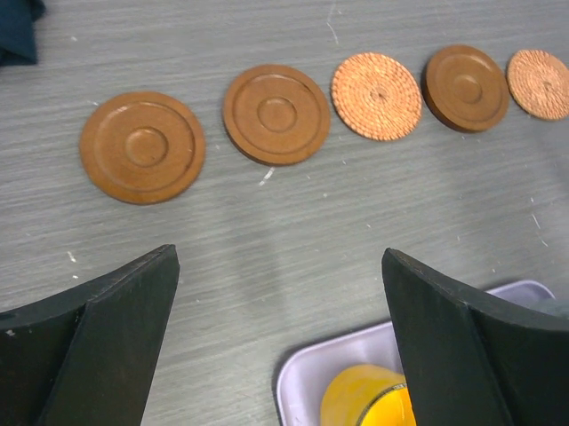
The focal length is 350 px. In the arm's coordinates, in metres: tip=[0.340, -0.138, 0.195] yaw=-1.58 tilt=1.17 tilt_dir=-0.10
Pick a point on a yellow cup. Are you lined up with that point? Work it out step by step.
Yellow cup: at (366, 395)
Where the gripper would land, going straight down: (244, 284)
Offset right in the image ~ 0.083 m
Offset up in the image ~ -0.081 m
Image right, in the arm's axes = (cos(yaw), sin(yaw)) = (cos(-1.58), sin(-1.58)) = (-0.009, -1.000)
Image up, in the arm's axes = (-sin(yaw), cos(yaw)) = (1.000, -0.009)
Move = offset right * image right + offset up * image up = 0.083 * (-0.009, -1.000) + (-0.081) * (1.000, -0.009) = (-0.082, -0.082) m
New position = tip + move = (0.340, -0.138) + (-0.082, -0.082) = (0.258, -0.220) m
Distance to move = sqrt((-0.082)**2 + (-0.082)**2) = 0.116 m
Lined up (within 0.02 m)? 0.116 >= 0.02, so no
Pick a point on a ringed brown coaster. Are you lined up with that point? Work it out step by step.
Ringed brown coaster: at (143, 141)
Where the gripper would land, going straight down: (244, 284)
Offset right in the image ~ -0.099 m
Offset up in the image ~ 0.127 m
Image right, in the arm's axes = (cos(yaw), sin(yaw)) = (cos(-1.58), sin(-1.58)) = (-0.009, -1.000)
Image up, in the arm's axes = (-sin(yaw), cos(yaw)) = (1.000, -0.009)
Move = offset right * image right + offset up * image up = -0.099 * (-0.009, -1.000) + 0.127 * (1.000, -0.009) = (0.128, 0.098) m
New position = tip + move = (0.340, -0.138) + (0.128, 0.098) = (0.468, -0.040) m
Distance to move = sqrt(0.128**2 + 0.098**2) = 0.161 m
Lined up (within 0.02 m)? 0.161 >= 0.02, so no
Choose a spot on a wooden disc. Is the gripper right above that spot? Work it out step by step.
Wooden disc: at (465, 86)
Where the gripper would land, going straight down: (244, 284)
Offset right in the image ~ 0.249 m
Offset up in the image ~ 0.231 m
Image right, in the arm's axes = (cos(yaw), sin(yaw)) = (cos(-1.58), sin(-1.58)) = (-0.009, -1.000)
Image up, in the arm's axes = (-sin(yaw), cos(yaw)) = (1.000, -0.009)
Move = offset right * image right + offset up * image up = 0.249 * (-0.009, -1.000) + 0.231 * (1.000, -0.009) = (0.229, -0.251) m
New position = tip + move = (0.340, -0.138) + (0.229, -0.251) = (0.569, -0.389) m
Distance to move = sqrt(0.229**2 + (-0.251)**2) = 0.340 m
Lined up (within 0.02 m)? 0.340 >= 0.02, so no
